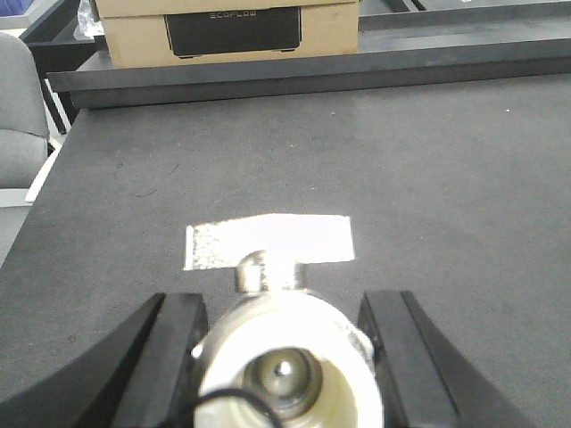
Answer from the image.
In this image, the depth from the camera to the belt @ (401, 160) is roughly seventy-two centimetres.
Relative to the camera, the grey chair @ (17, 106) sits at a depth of one hundred six centimetres.
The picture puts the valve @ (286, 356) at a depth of eleven centimetres.
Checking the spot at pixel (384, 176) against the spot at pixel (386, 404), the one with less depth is the spot at pixel (386, 404).
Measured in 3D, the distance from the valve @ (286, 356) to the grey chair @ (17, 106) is one hundred seventeen centimetres.
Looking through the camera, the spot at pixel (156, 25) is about eighty-five centimetres away.
